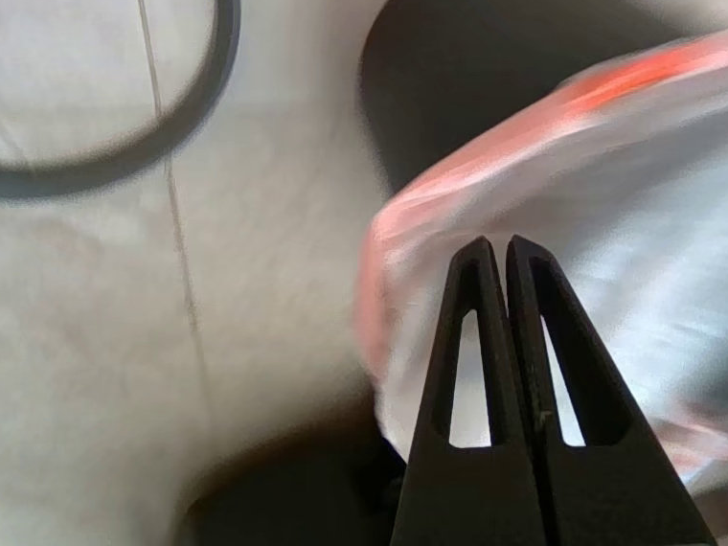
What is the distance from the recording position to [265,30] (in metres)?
0.400

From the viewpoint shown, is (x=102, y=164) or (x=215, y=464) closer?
(x=102, y=164)

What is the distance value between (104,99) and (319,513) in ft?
1.235

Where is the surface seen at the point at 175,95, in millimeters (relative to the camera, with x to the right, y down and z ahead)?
(-118, -113, 415)

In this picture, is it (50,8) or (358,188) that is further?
(358,188)

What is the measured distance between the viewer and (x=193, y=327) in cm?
55.5

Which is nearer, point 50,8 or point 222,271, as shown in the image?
point 50,8

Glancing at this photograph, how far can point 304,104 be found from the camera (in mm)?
439

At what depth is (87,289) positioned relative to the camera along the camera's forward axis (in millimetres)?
505

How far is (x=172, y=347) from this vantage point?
1.853 ft

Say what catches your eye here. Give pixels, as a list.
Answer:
- bin (459, 67)

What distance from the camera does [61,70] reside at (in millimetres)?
393

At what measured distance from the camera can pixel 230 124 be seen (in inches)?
17.22

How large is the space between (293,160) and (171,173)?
0.084 metres

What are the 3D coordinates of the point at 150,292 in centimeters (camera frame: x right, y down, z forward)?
(-16.8, 1.6, 52.1)

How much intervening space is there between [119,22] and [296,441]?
46.3 centimetres

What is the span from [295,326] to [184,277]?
0.113 m

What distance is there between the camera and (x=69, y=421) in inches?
23.39
